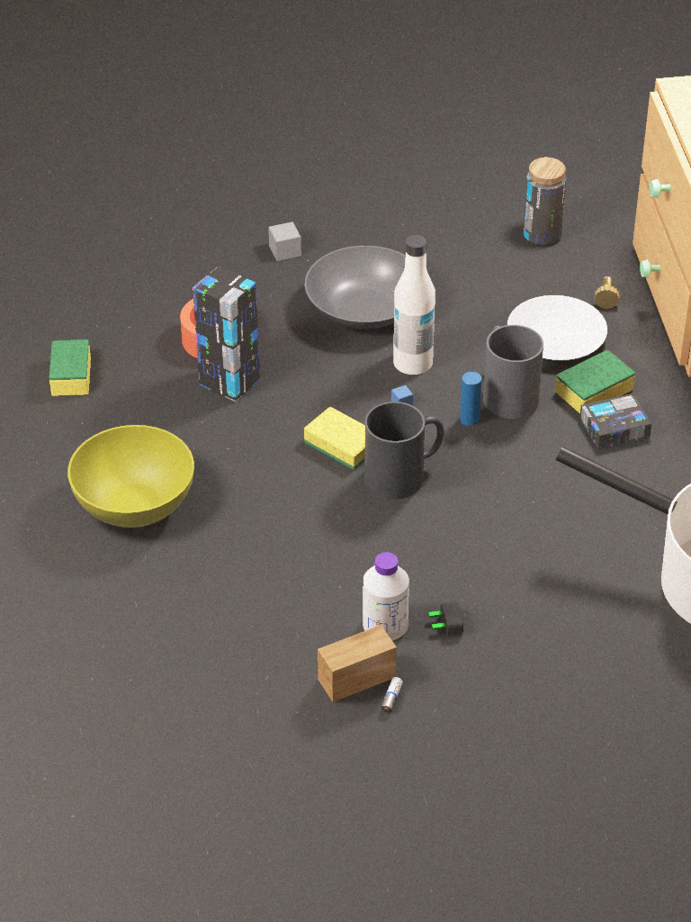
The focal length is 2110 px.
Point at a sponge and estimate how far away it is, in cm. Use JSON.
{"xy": [595, 380], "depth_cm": 313.2}
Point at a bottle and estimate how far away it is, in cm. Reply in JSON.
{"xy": [386, 596], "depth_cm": 275.2}
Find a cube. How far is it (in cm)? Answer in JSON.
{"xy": [402, 395], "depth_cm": 312.7}
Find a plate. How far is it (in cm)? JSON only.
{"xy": [562, 325], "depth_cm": 327.2}
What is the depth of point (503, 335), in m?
3.115
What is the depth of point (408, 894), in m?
2.523
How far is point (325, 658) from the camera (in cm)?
271.1
